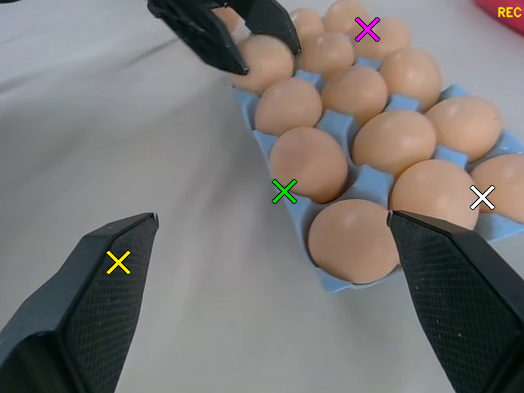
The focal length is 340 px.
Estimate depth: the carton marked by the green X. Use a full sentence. The camera depth at the carton marked by the green X is 6.8 inches.
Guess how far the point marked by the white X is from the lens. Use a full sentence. Relative to the camera, the point marked by the white X sits at a depth of 6.8 inches.
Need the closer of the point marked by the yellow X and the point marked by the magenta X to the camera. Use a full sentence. Checking the point marked by the yellow X against the point marked by the magenta X, the one with less depth is the point marked by the yellow X.
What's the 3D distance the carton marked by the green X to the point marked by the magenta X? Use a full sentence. In the real scene, the carton marked by the green X and the point marked by the magenta X are separated by 6.4 inches, point to point.
